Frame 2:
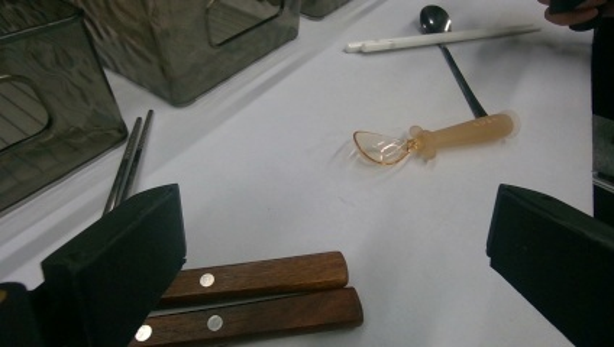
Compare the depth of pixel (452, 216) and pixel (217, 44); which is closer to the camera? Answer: That's pixel (452, 216).
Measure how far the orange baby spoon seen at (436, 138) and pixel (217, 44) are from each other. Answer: Roughly 162 mm.
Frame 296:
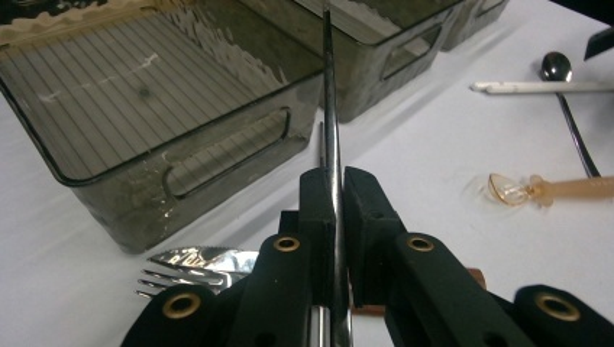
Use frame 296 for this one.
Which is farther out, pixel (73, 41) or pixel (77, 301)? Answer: It would be pixel (73, 41).
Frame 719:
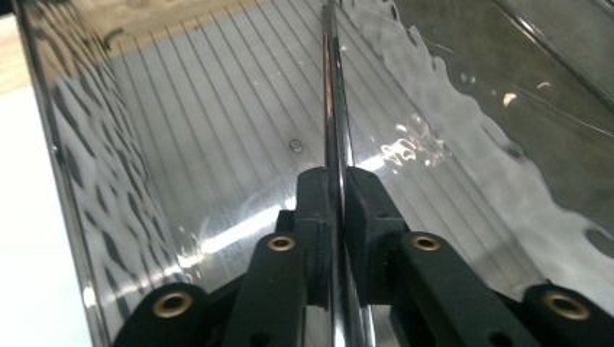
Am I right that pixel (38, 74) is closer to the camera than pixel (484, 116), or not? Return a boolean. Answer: True
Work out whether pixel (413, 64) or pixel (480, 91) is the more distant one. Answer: It would be pixel (413, 64).
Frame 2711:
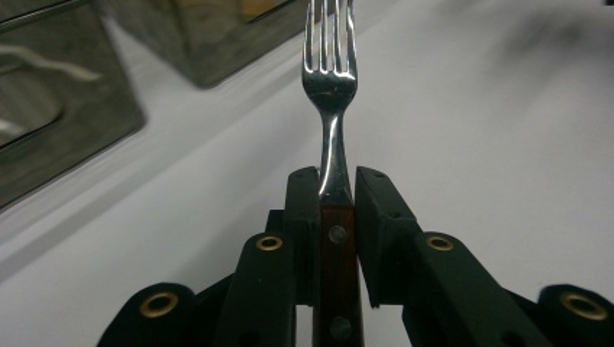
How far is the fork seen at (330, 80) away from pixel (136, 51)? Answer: About 165 mm, straight-line.
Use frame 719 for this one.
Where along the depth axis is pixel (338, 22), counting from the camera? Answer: I'd say 204 mm.
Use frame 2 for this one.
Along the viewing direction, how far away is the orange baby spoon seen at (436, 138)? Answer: Roughly 209 mm from the viewpoint.
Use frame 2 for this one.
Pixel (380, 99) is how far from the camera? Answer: Roughly 250 mm from the viewpoint.
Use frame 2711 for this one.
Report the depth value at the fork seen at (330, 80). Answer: About 117 mm from the camera.
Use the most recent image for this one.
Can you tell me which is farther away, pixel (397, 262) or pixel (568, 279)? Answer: The more distant is pixel (568, 279).
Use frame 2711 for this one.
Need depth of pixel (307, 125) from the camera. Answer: The camera is 195 mm from pixel (307, 125).
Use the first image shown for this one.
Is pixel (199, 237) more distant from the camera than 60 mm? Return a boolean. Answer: True
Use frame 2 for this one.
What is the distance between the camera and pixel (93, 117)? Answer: 169 mm or so.
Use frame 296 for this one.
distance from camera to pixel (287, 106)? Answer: It's roughly 190 mm from the lens.
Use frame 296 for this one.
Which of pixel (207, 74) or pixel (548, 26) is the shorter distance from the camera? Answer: Pixel (207, 74) is closest.
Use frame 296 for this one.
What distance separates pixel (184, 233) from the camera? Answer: 200 mm from the camera.
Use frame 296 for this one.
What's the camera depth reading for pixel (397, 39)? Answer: About 231 mm.
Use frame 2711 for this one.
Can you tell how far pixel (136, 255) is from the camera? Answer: Looks like 145 mm.
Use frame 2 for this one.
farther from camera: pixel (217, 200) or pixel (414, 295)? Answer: The farther one is pixel (217, 200).
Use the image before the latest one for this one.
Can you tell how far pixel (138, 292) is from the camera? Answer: It's 87 mm away.
